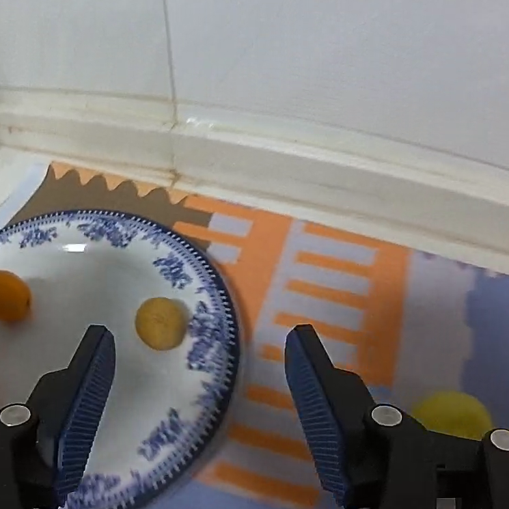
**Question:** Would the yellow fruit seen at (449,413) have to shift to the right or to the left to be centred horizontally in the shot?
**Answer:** left

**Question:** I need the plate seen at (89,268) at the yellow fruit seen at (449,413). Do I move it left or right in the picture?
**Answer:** right

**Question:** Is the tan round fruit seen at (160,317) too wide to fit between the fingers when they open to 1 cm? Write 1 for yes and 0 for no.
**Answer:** 1

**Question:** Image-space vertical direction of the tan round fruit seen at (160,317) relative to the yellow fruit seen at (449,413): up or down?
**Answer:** up

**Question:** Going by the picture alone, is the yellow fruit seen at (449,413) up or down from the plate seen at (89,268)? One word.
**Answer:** down

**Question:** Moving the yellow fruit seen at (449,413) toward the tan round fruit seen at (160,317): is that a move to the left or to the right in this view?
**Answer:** left

